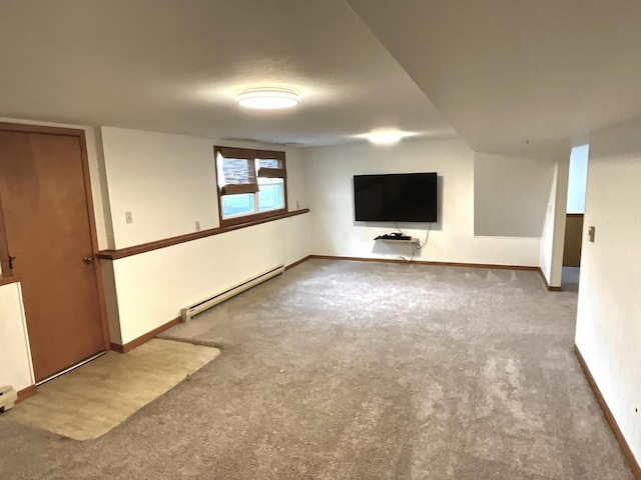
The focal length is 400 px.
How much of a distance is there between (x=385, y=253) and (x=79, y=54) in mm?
5691

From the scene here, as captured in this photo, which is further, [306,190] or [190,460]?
[306,190]

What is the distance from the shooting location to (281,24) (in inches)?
50.9

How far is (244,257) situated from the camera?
5.40 metres

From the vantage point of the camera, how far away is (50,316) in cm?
321

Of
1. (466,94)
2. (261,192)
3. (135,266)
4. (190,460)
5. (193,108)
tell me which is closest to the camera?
(466,94)

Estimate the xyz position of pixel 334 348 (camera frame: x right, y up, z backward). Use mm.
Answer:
(119, -960, -3514)

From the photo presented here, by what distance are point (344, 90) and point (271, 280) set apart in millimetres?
3918

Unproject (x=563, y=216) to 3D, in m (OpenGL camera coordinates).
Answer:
(2.87, 0.28, -4.70)

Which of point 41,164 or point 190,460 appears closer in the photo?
point 190,460

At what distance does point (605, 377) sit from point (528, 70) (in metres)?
2.21

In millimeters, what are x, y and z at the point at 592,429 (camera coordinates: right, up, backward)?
(1580, -1103, -2311)

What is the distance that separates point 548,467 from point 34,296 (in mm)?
3617

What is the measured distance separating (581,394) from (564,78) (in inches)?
89.8

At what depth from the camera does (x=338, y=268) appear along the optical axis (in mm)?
6469

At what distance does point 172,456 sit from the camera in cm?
221

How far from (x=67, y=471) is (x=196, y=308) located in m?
2.33

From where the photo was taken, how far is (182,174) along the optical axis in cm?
441

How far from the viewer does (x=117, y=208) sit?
3.64 meters

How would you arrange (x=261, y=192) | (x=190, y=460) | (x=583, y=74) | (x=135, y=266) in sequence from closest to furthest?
(x=583, y=74)
(x=190, y=460)
(x=135, y=266)
(x=261, y=192)

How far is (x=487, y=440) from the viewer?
2.25 metres

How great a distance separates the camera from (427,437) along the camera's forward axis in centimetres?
230

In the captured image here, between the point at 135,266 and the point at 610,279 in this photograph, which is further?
the point at 135,266
